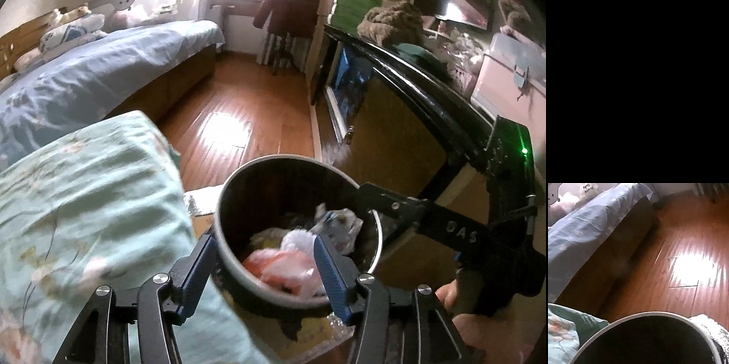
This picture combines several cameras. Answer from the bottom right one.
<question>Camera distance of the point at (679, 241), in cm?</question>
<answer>141.1 cm</answer>
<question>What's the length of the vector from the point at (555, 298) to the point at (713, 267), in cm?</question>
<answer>80.4 cm</answer>
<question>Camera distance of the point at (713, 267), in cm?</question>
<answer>101.2 cm</answer>
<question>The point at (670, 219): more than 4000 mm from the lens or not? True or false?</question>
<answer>False</answer>
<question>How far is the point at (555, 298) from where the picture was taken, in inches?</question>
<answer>31.1 in</answer>
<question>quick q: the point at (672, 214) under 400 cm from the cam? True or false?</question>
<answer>True</answer>
